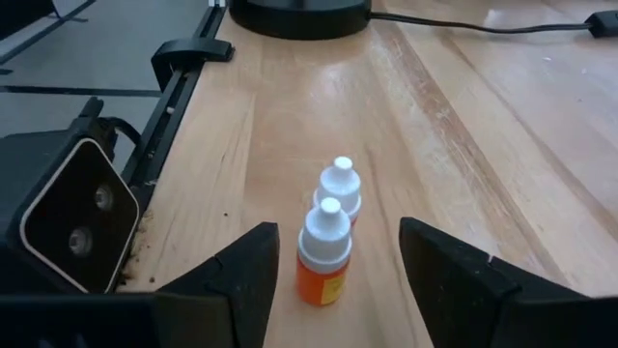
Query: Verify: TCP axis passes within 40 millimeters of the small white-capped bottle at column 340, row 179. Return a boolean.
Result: True
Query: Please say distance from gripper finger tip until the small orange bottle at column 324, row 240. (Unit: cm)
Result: It measures 1.7 centimeters.
